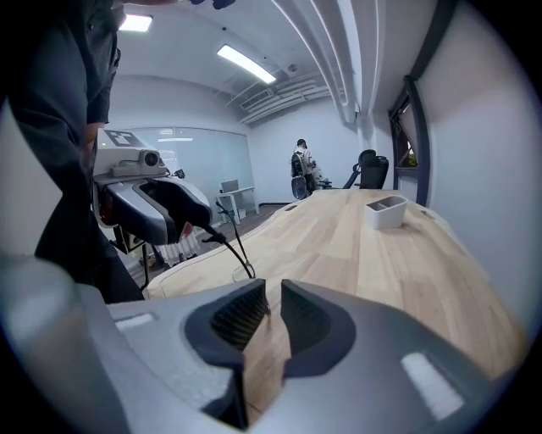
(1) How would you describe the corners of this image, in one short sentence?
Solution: The corners of the image are darkened by the wide-angle lens.
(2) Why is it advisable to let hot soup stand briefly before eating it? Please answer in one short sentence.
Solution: Letting it cool slightly helps to prevent burning the mouth.
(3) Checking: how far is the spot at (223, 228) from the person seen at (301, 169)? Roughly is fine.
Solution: 2.2 m
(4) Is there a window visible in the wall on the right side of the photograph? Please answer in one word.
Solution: Yes
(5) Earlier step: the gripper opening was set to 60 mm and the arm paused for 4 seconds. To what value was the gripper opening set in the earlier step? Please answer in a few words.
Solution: 60 mm
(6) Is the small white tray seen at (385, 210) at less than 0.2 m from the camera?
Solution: no
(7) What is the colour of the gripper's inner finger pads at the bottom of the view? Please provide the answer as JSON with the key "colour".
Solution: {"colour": "black"}
